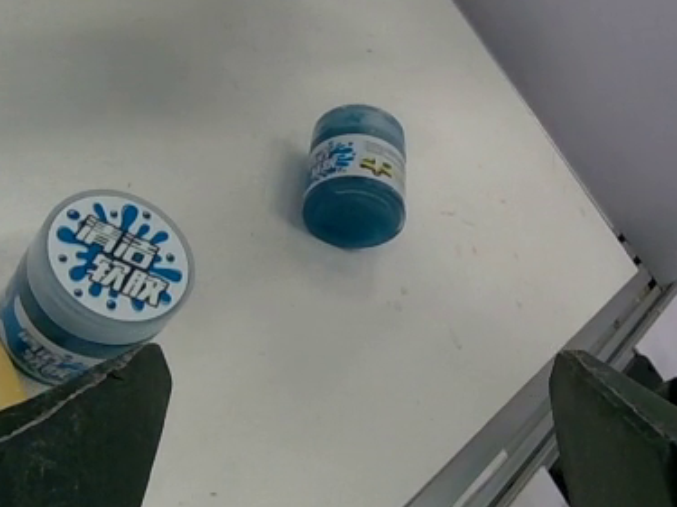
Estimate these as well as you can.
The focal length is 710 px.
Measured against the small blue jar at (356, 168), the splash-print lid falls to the left in the image.
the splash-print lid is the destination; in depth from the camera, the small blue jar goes closer
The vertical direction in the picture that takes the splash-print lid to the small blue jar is up.
